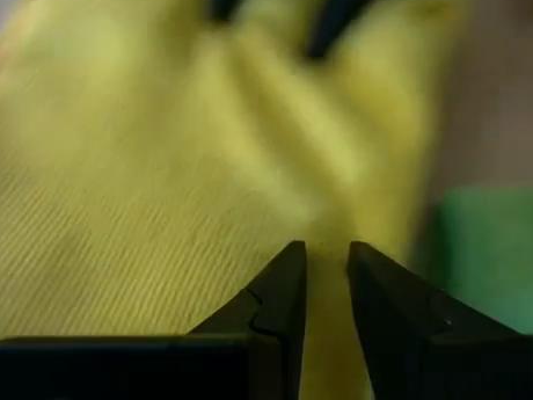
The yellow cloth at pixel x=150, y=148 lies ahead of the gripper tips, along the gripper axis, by 0.020 m.
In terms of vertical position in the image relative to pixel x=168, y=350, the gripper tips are further up.
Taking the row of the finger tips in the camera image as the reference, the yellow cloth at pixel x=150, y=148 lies above it.
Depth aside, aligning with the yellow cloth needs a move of 0.057 m to the left and 0.028 m up.
